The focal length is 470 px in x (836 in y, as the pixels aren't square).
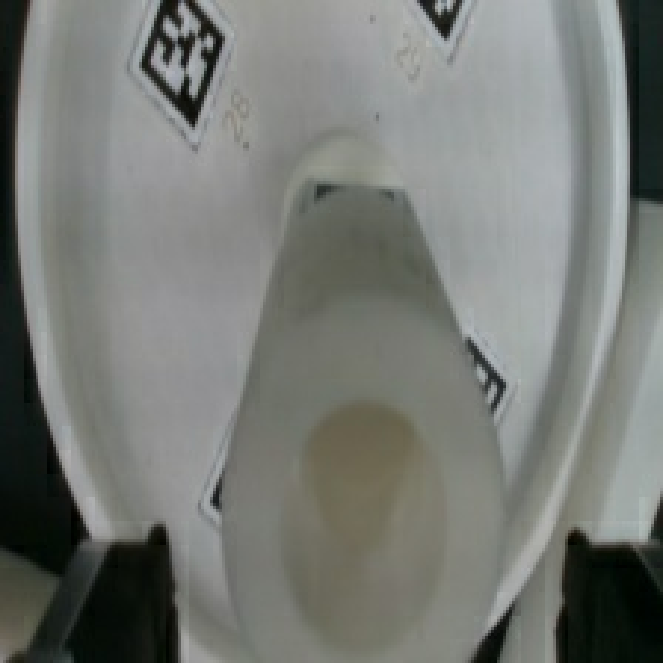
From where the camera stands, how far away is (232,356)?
17.2 centimetres

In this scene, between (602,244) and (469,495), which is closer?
(469,495)

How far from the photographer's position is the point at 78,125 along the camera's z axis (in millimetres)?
153

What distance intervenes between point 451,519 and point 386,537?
0.62 inches

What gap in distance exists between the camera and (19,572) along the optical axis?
0.559 feet

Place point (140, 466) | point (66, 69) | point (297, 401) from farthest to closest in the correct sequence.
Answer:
point (140, 466) → point (66, 69) → point (297, 401)

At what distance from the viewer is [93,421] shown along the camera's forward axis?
164mm

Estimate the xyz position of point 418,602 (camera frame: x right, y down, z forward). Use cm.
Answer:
(1.4, 2.6, 7.8)

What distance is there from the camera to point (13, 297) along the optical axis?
164 millimetres

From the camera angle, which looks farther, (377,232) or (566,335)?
(566,335)

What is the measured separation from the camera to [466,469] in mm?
70

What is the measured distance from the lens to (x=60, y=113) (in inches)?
5.92

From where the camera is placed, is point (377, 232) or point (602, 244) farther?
point (602, 244)

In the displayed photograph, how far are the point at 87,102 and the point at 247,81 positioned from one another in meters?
0.05

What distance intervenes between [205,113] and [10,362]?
0.284 ft

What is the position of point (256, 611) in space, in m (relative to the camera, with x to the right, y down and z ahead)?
(-0.013, 0.026, 0.075)

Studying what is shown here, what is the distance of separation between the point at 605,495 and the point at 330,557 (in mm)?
131

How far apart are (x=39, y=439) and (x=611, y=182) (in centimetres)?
21.4

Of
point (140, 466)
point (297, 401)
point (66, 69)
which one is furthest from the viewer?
point (140, 466)

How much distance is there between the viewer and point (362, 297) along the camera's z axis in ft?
0.22

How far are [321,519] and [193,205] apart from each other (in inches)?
4.01

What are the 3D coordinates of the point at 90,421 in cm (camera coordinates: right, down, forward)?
(-8.6, 1.9, 16.4)

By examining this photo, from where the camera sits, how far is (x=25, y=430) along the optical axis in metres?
0.17
